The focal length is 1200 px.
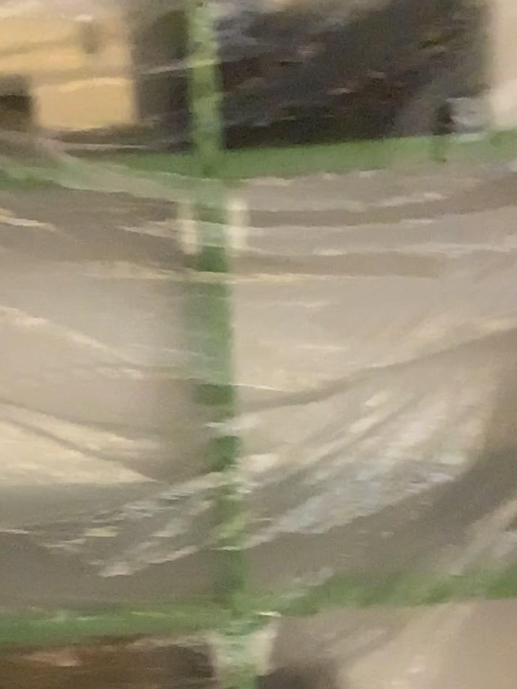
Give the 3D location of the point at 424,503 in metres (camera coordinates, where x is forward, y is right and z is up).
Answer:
(1.79, 0.25, -0.24)

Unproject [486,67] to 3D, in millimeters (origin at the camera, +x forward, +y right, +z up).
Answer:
(1745, 318, 384)

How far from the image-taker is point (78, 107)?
65.1 inches

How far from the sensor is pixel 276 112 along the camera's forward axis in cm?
172

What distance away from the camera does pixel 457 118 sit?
172 centimetres

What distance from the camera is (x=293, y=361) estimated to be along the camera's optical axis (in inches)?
64.0

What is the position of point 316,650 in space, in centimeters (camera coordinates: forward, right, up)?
(178, 9, -46)

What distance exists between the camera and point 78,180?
1629mm

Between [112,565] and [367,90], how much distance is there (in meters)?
0.75

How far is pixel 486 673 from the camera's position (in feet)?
5.73

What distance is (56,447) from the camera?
1.68m

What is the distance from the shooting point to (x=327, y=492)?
177 centimetres

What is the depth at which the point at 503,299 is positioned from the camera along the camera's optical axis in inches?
65.2
